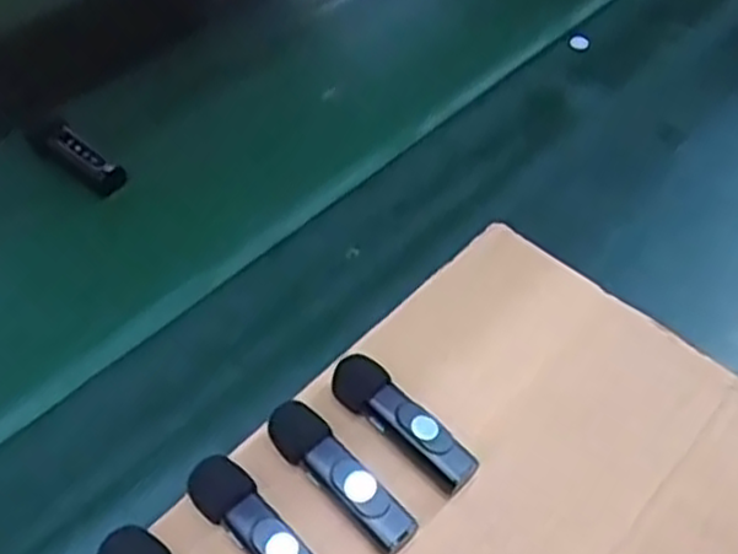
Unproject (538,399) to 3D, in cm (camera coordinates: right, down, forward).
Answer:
(6.6, 4.8, 34.0)

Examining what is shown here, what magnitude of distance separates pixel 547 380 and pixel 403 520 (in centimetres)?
8.6

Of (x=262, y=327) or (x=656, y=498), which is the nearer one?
(x=656, y=498)

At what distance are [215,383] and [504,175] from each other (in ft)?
0.59

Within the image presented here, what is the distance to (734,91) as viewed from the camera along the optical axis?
0.49 metres

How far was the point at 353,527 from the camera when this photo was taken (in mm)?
303

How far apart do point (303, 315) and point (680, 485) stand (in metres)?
0.16

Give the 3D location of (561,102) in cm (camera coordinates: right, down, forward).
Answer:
(10.3, -9.3, 46.8)

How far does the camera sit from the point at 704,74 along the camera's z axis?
492 mm

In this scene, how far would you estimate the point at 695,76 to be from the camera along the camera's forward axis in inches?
19.27

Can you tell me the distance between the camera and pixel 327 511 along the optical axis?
30.6 cm

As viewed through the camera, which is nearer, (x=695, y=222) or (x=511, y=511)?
(x=511, y=511)

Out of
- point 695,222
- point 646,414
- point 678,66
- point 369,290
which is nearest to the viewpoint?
point 646,414

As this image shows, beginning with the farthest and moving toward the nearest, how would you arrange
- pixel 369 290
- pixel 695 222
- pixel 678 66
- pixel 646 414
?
1. pixel 678 66
2. pixel 695 222
3. pixel 369 290
4. pixel 646 414

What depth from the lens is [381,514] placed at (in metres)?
0.30

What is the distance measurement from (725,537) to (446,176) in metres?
0.21

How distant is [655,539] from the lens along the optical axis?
1.011 ft

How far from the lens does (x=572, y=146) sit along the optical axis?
1.468 ft

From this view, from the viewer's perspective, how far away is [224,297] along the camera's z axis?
364 mm

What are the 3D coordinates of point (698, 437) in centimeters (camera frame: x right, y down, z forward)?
(12.7, 6.2, 33.6)

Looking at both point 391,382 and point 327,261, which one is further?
point 327,261

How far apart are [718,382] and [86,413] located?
248 mm
